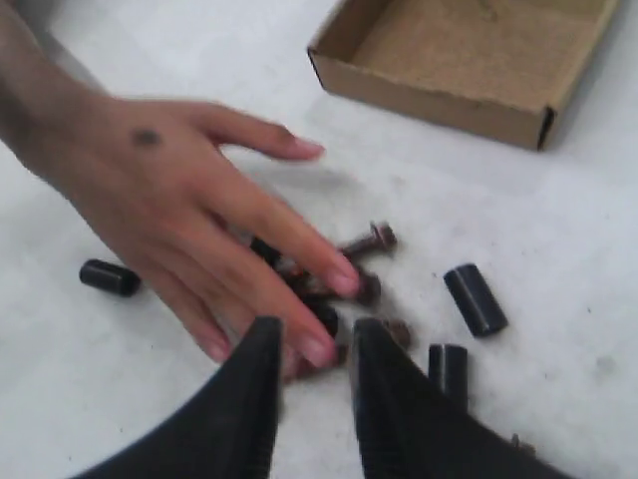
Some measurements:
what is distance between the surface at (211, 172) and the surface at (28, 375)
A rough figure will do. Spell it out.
nineteen centimetres
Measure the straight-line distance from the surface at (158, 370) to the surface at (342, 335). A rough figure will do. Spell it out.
eleven centimetres
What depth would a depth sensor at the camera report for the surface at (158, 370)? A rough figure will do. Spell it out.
twenty-eight centimetres
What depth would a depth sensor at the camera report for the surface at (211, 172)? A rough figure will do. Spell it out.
twenty-three centimetres
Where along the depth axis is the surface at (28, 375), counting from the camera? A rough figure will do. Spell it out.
thirty centimetres
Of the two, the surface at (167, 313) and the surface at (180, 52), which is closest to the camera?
the surface at (167, 313)
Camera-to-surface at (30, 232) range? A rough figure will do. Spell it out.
thirty-five centimetres
